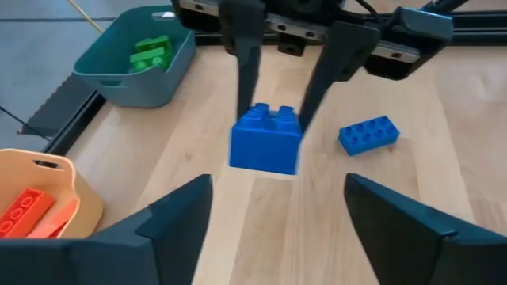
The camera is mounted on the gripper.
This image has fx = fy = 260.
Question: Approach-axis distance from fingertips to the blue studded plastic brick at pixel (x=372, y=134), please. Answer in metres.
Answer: Still 0.200 m.

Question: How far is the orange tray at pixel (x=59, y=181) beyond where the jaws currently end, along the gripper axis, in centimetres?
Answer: 18.7 cm more.

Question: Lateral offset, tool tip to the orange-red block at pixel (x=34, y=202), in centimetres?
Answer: I'd say 28.5 cm left.

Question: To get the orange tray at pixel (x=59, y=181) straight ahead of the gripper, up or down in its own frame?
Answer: It's down.

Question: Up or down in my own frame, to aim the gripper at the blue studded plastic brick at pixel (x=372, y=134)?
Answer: It's down in the gripper's frame.

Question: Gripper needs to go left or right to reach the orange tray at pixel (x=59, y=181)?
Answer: Left, judging by the image.

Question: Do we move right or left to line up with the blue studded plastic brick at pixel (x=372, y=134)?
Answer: The answer is right.

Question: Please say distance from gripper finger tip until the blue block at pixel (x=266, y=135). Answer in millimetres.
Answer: Approximately 25 mm.

